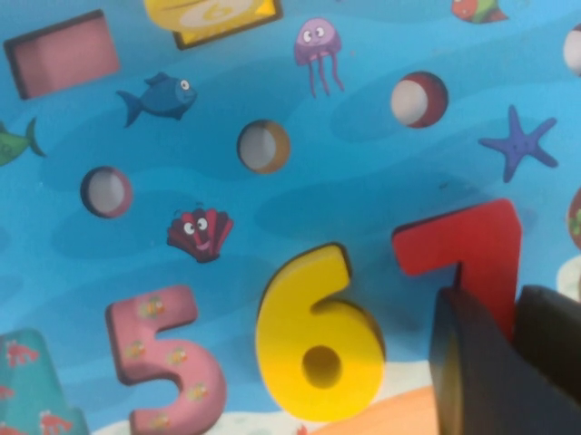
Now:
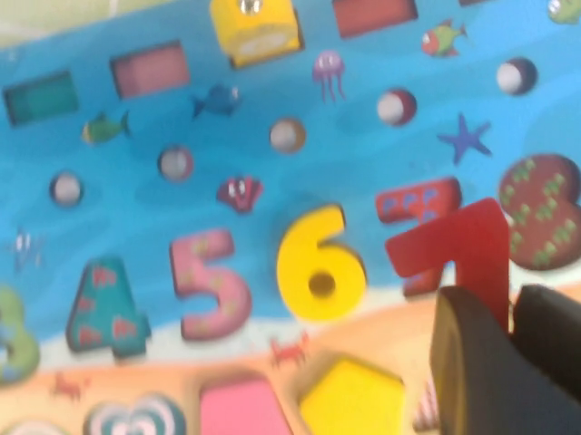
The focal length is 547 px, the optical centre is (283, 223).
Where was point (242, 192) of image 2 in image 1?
[204, 231]
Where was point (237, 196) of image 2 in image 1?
[196, 237]
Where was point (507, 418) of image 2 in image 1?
on the gripper
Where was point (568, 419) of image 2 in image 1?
on the gripper
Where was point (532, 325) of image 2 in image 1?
on the gripper
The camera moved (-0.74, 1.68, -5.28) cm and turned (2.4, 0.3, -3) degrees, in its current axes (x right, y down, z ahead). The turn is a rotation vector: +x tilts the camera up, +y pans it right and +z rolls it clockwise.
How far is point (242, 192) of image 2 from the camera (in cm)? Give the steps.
Same point in image 1: (204, 231)
Lens distortion: small
Corrected for the turn = (204, 231) rotated by (-2.4, -0.3, 3) degrees = (200, 250)
Parallax in y = 250 - 192 = 58 px
Pixels from centre = 250 - 223 = 27 px
Depth = (focal length × move down - pixels from centre × move ahead) / parallax = (547 × 1.68 - 27 × (-5.28)) / 58 = (918.96 - (-142.56)) / 58 = 1061.52 / 58 = 18.3 cm
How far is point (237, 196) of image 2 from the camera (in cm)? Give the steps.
Same point in image 1: (196, 237)
Lens distortion: small
Corrected for the turn = (196, 237) rotated by (-2.4, -0.3, 3) degrees = (192, 255)
Parallax in y = 255 - 196 = 59 px
Pixels from centre = 255 - 223 = 32 px
Depth = (focal length × move down - pixels from centre × move ahead) / parallax = (547 × 1.68 - 32 × (-5.28)) / 59 = (918.96 - (-168.96)) / 59 = 1087.92 / 59 = 18.4 cm
